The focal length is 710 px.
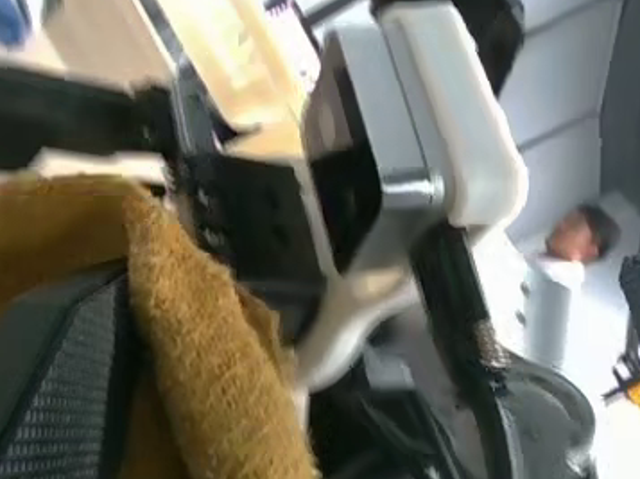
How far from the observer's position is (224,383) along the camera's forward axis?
91mm

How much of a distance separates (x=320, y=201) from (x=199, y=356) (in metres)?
0.065

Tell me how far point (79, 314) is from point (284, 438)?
0.035 m

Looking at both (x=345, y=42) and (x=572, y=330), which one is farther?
(x=572, y=330)

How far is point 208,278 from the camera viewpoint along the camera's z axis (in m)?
0.098

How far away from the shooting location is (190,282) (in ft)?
0.311

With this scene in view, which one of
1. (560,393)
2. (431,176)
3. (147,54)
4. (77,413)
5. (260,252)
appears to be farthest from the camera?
(147,54)

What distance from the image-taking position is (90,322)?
0.252ft

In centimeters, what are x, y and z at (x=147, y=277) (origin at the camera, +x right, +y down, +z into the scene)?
(-2.2, 0.5, 9.0)

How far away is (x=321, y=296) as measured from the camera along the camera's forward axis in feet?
0.533

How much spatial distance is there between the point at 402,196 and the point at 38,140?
94mm

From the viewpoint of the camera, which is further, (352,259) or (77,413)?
(352,259)

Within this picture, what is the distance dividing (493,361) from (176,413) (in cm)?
5.7

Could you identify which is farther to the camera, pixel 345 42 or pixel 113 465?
pixel 345 42

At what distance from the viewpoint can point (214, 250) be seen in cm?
15.5

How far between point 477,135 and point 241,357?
0.188 ft

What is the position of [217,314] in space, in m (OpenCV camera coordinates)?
(-0.014, 0.010, 0.095)

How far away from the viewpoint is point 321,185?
0.146 m

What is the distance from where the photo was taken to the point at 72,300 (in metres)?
0.076

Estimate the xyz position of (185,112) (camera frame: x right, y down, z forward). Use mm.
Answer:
(-32, -30, 167)

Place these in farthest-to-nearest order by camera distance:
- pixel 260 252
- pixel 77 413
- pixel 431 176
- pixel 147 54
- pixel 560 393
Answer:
1. pixel 147 54
2. pixel 560 393
3. pixel 260 252
4. pixel 431 176
5. pixel 77 413

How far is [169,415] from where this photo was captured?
0.090 meters

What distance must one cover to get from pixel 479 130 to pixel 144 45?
370 millimetres
